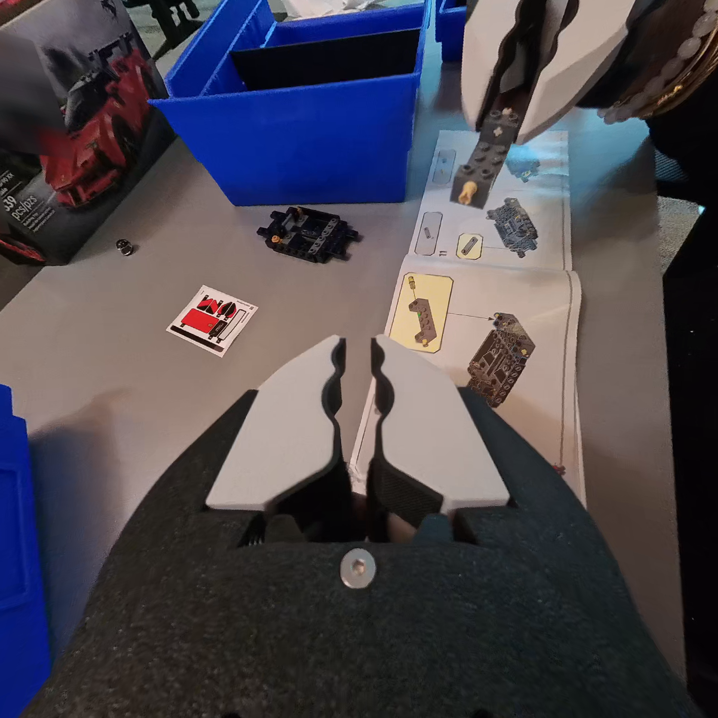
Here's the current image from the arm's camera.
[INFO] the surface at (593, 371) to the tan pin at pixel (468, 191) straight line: 14.9 cm
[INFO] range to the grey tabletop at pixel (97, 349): 26.4 cm
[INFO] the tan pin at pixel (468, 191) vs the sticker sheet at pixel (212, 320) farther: the sticker sheet
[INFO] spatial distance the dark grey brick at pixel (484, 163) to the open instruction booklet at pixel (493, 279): 10.4 cm
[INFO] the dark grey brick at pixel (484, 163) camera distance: 14.1 cm
